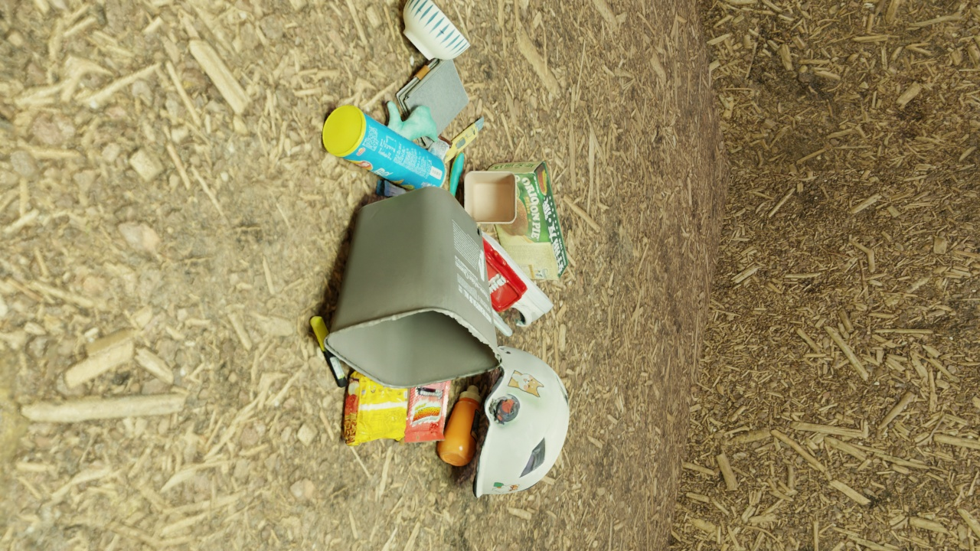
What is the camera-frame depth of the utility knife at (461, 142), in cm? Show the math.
Edges: (484, 118), (443, 160)
Real size across the view ≈ 10.5 cm
Size in pixels = √((484 - 443)² + (160 - 118)²) = 59 px
Focal length ≈ 700 px
Distance = focal length × real size / size in pixels = 700 × 10.5 / 59 = 124.6 cm
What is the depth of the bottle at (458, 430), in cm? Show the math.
Edges: (476, 386), (444, 462)
Real size across the view ≈ 14.7 cm
Size in pixels = √((476 - 444)² + (462 - 386)²) = 82 px
Distance = focal length × real size / size in pixels = 700 × 14.7 / 82 = 125.5 cm
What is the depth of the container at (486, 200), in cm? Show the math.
Edges: (490, 170), (490, 224)
Real size across the view ≈ 9.5 cm
Size in pixels = 224 - 170 = 54 px
Distance = focal length × real size / size in pixels = 700 × 9.5 / 54 = 123.1 cm
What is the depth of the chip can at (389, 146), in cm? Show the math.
Edges: (324, 121), (443, 181)
Real size across the view ≈ 19.4 cm
Size in pixels = √((443 - 324)² + (181 - 121)²) = 133 px
Distance = focal length × real size / size in pixels = 700 × 19.4 / 133 = 102.1 cm
